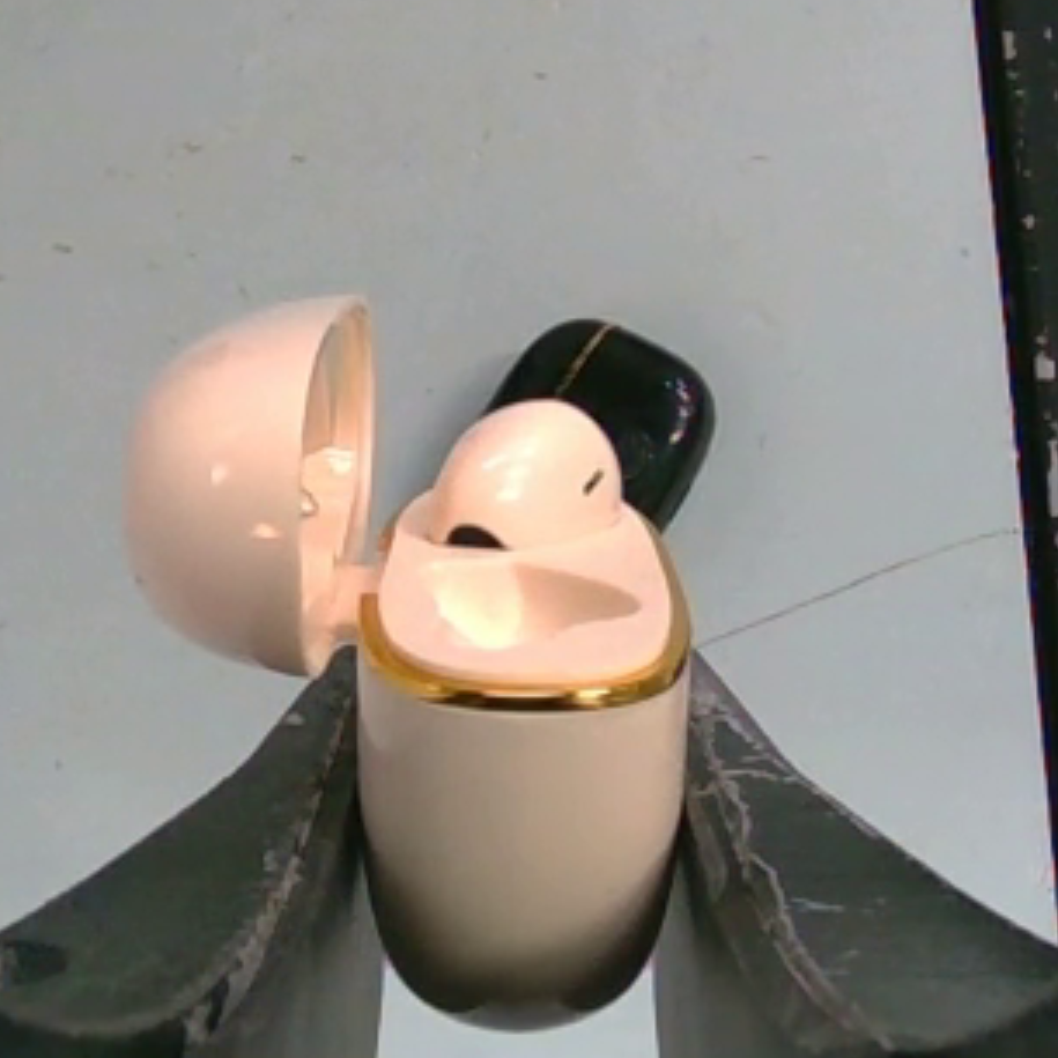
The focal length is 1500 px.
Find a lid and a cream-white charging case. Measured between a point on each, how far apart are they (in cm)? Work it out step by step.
Lid: pixel (258, 414), depth ≈ 9.2 cm
Cream-white charging case: pixel (522, 646), depth ≈ 9.9 cm
Difference in the image plane ≈ 2.2 cm
Depth difference = 9.9 − 9.2 = 0.7 cm
Distance = √(difference in the image plane² + depth difference²) = √(2.2² + 0.7²) = 2.3 cm
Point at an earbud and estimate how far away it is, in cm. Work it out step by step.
Location: (532, 466)
Edges: (436, 496), (615, 456)
Apparent size = √((615 − 436)² + (496 − 456)²) = 183 px
Physical size ≈ 1.5 cm
Distance from the camera = focal length × physical size / apparent size = 1500 × 1.5 / 183 = 12.3 cm
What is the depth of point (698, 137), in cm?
33.8
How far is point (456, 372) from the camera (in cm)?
33.4
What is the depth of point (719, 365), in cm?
32.1
